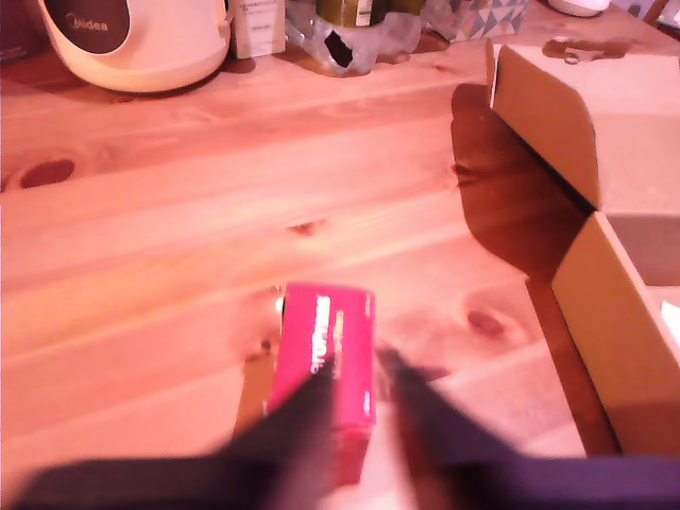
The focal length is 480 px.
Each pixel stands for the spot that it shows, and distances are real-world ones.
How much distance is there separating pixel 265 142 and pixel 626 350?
29.0cm

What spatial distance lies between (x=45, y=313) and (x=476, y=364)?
0.805 feet

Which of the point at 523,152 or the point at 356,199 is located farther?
the point at 523,152

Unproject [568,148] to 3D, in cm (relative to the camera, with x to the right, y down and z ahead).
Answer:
(13.5, -6.7, 28.9)

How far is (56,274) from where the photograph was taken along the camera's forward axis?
0.951ft

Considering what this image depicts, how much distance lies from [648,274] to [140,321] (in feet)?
1.03

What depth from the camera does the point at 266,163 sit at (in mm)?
373

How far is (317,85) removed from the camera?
17.85 inches

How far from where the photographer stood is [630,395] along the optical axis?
237 mm

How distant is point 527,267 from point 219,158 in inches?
9.47

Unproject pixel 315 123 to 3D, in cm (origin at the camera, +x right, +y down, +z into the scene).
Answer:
(-2.4, -11.7, 41.3)

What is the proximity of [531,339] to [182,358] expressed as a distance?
0.20m

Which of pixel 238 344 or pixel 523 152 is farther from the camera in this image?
pixel 523 152

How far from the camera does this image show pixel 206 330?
0.27m

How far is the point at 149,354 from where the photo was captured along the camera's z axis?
261mm

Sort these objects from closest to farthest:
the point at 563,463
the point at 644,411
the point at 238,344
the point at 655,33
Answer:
the point at 563,463 < the point at 644,411 < the point at 238,344 < the point at 655,33

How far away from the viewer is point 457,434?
3.28 inches

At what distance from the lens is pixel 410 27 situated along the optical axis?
0.46 metres

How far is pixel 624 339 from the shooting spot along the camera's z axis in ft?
0.79

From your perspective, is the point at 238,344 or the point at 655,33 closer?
the point at 238,344

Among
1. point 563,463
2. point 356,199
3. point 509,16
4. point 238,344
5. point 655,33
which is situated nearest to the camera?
point 563,463

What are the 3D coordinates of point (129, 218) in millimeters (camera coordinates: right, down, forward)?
(-144, -28, 324)

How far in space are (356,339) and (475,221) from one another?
7.33 inches
